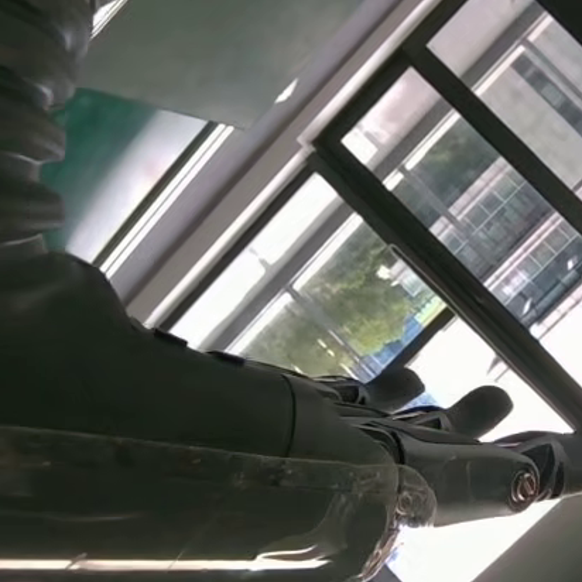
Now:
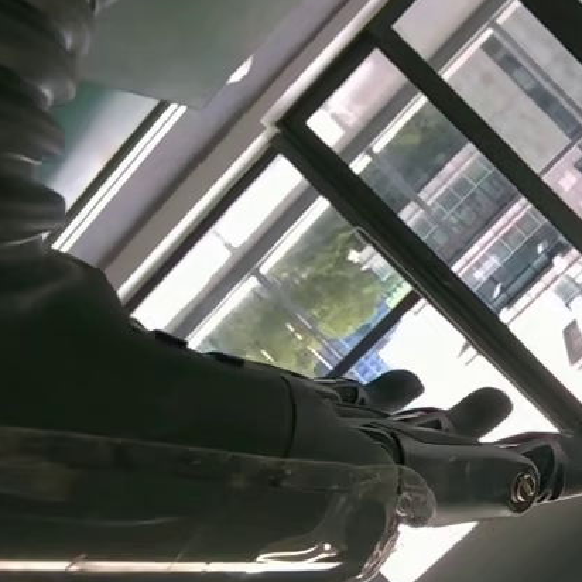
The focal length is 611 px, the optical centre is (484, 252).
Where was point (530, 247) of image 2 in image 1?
[560, 263]
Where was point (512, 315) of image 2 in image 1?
[542, 331]
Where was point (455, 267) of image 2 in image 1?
[487, 283]
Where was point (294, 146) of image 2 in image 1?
[329, 164]
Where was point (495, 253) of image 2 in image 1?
[524, 269]
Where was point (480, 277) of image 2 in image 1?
[510, 293]
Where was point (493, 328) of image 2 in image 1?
[525, 343]
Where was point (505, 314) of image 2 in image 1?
[535, 329]
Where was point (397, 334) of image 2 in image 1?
[427, 350]
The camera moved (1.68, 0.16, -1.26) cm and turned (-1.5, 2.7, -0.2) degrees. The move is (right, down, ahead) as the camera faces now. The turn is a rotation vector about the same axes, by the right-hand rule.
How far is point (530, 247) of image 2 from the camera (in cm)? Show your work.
In image 1: (560, 263)
Lens distortion: small
With the camera's turn undone = (560, 263) rotated by (1.5, -2.7, 0.2) degrees = (531, 247)
Shift in x = 531 - 530 = 1 px, too small to triangulate
Depth: about 305.3 cm
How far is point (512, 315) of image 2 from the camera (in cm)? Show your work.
In image 1: (542, 331)
Lens distortion: small
With the camera's turn undone = (542, 331) rotated by (1.5, -2.7, 0.2) degrees = (513, 315)
Shift in x = 513 - 512 = 1 px, too small to triangulate
Depth: about 309.6 cm
